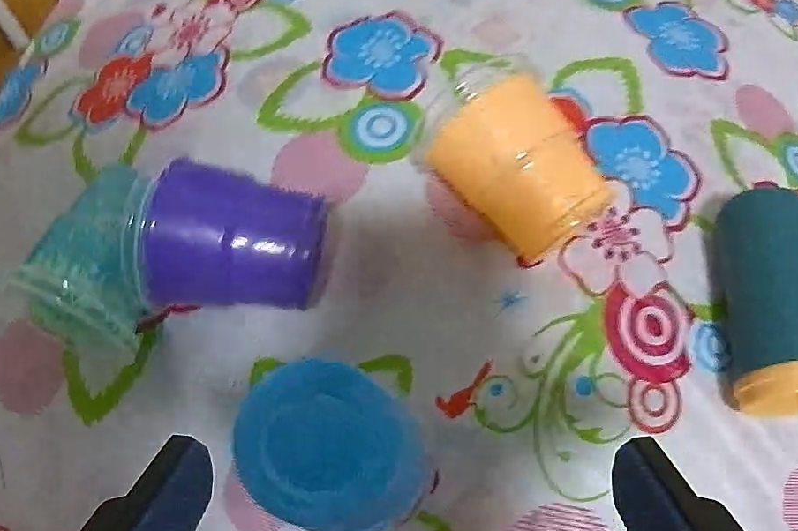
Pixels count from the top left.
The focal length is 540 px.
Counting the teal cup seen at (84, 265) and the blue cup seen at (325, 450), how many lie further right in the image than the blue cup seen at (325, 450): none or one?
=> none
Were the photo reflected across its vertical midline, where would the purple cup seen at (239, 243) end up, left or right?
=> right
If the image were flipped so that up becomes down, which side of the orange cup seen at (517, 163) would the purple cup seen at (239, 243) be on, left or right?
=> left
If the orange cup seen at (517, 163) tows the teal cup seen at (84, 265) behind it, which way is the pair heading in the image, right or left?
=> right
